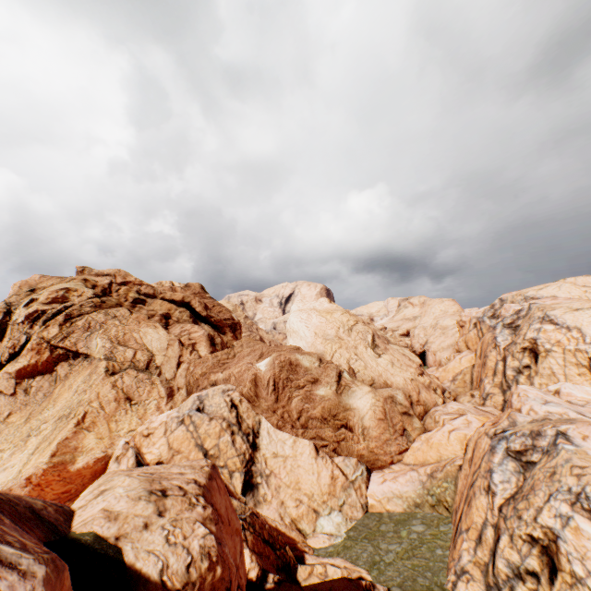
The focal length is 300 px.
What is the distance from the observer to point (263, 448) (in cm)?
2647

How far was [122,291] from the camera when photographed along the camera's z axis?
1618 inches

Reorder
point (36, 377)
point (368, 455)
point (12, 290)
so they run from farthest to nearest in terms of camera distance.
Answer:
point (12, 290)
point (36, 377)
point (368, 455)

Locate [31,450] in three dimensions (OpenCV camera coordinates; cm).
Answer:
(-2296, 1347, 2573)

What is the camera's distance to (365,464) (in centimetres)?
2764

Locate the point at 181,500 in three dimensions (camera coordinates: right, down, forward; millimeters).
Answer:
(-2771, 4992, 7180)

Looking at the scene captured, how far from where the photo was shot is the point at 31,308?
106ft

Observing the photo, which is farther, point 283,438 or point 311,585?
point 283,438

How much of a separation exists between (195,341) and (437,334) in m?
52.7

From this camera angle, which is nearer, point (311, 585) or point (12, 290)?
point (311, 585)

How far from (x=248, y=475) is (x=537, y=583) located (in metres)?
18.8

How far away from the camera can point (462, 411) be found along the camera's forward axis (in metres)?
30.5

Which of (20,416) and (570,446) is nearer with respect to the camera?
(570,446)

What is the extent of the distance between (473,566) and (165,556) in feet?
53.9

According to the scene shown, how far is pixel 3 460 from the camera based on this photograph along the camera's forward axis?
25.2 m

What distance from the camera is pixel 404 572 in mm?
16562

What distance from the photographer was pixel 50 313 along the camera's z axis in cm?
3291

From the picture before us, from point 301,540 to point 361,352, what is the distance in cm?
2073

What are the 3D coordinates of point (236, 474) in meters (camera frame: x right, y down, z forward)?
(-4.75, 14.48, 23.95)

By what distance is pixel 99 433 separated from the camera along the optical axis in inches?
1087

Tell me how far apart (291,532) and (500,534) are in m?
13.3

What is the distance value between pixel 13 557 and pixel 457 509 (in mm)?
24335

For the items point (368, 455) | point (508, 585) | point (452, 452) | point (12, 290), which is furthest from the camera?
point (12, 290)
